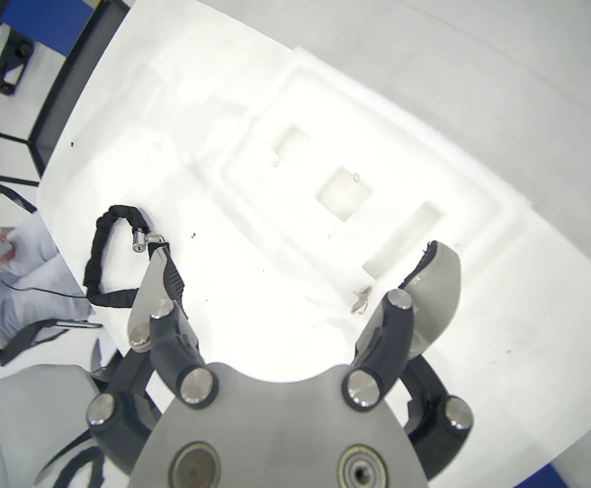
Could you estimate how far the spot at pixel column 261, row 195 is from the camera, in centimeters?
About 27.7 centimeters.
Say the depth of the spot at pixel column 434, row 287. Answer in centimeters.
About 8.0 centimeters.
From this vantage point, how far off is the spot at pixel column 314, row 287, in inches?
About 11.5 inches.
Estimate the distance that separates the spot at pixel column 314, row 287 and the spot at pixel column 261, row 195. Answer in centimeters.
About 13.8 centimeters.
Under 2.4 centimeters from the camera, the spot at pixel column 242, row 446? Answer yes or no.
No.
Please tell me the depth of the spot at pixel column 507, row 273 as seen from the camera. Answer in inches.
About 8.7 inches.
